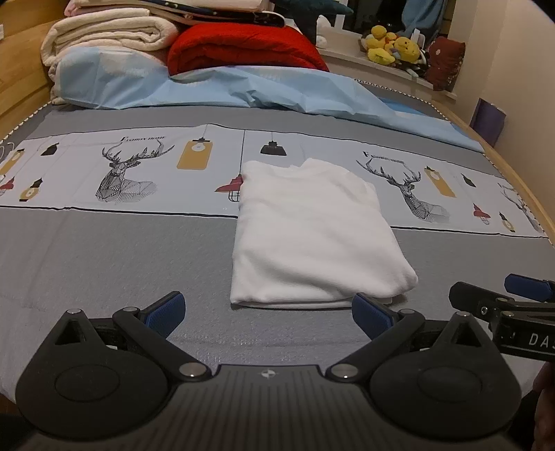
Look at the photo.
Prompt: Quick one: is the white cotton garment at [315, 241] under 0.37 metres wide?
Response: yep

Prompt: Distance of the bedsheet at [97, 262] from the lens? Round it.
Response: 0.31 metres.

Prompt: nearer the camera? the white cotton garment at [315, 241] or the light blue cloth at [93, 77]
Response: Going with the white cotton garment.

